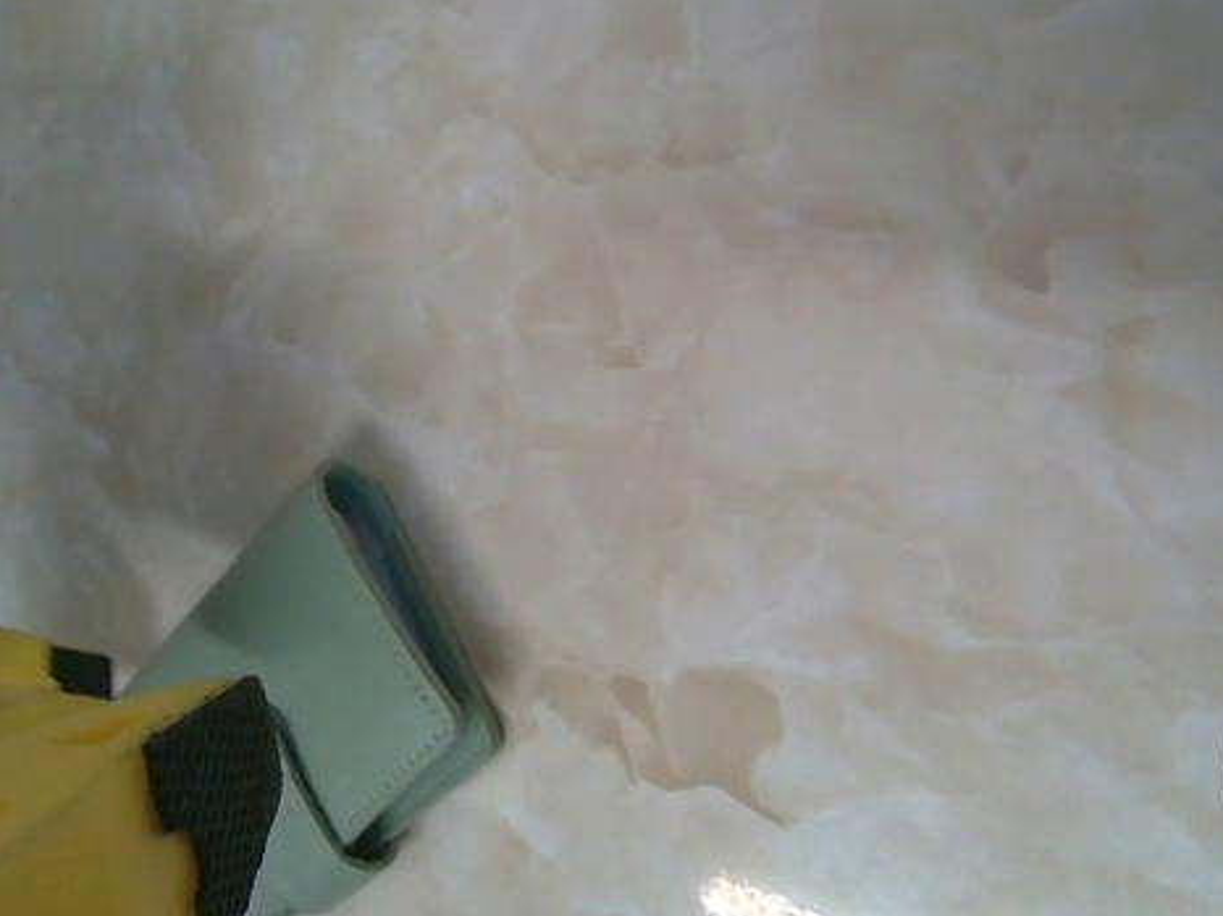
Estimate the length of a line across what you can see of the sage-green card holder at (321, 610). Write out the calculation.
Real span ≈ 7.7 cm
Edges: (235, 562), (385, 863)
Span in pixels = √((385 - 235)² + (863 - 562)²) = 336 px
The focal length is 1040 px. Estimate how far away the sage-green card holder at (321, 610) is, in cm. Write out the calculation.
Depth = focal length · real span / span in pixels = 1040 · 7.7 / 336 = 23.8 cm
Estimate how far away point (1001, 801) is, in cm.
17.5
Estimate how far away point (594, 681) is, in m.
0.217
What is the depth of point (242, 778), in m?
0.088
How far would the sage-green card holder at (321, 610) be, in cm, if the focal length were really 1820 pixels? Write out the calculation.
Depth = focal length · real span / span in pixels = 1820 · 7.7 / 336 = 41.7 cm
